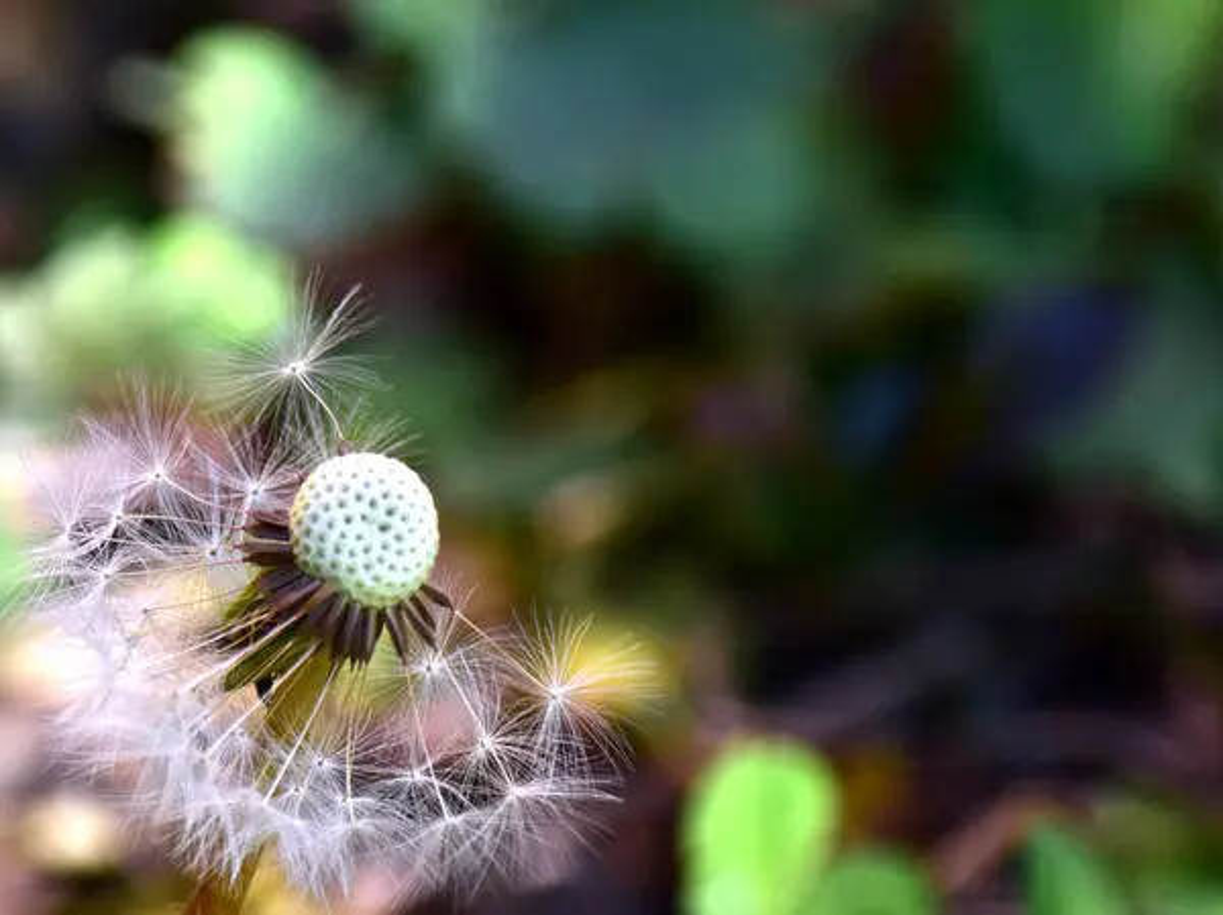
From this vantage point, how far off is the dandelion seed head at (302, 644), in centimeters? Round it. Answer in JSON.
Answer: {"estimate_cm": 15}
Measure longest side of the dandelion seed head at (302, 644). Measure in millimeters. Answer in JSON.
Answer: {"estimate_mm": 40}
